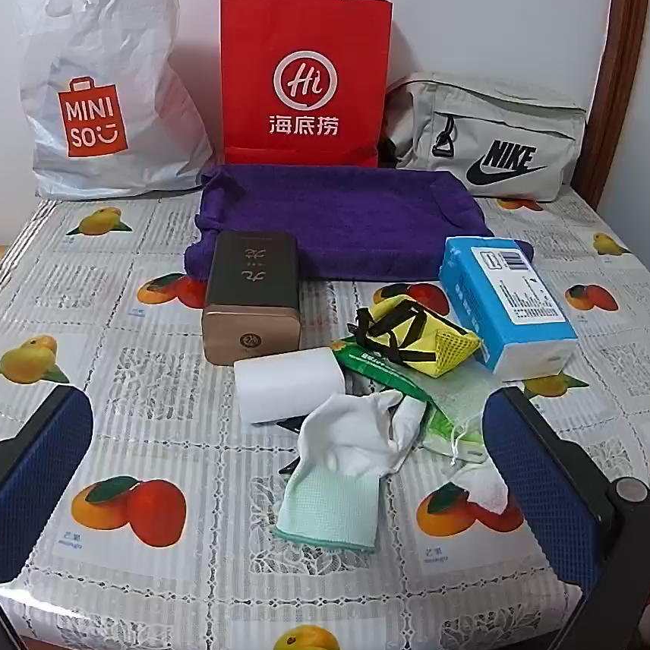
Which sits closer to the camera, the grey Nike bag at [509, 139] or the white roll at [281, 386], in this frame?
white roll
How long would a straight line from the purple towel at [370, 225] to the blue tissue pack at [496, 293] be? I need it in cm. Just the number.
22.2
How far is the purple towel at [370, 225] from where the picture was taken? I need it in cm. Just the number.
59.4
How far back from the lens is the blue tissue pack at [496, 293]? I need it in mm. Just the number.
405
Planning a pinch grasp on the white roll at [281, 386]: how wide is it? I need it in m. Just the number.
0.050
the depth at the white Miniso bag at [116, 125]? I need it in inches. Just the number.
20.9
